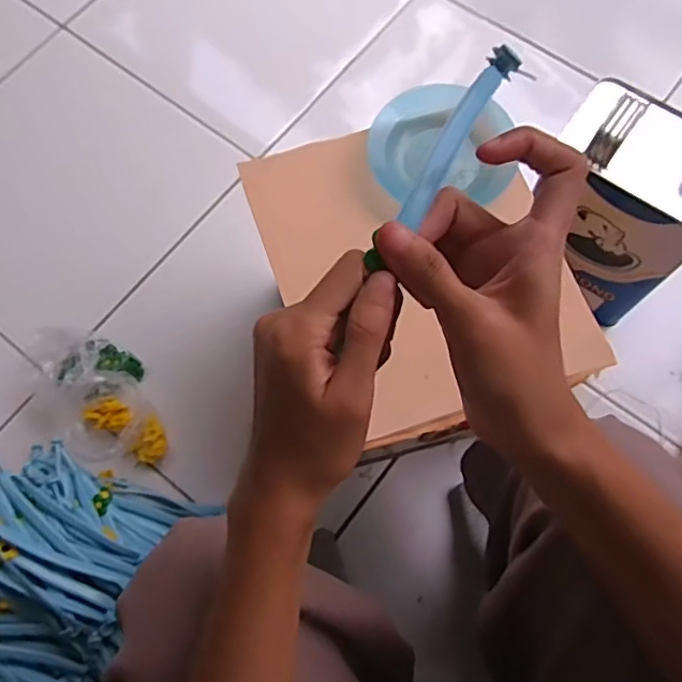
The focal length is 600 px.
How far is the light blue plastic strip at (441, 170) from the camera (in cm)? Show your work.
Endpoints: (514, 51), (370, 272)
Real size ≈ 11.5 cm
Apparent size = √((514 - 370)² + (272 - 51)²) = 264 px
Distance from the camera = focal length × real size / apparent size = 600 × 11.5 / 264 = 26.1 cm
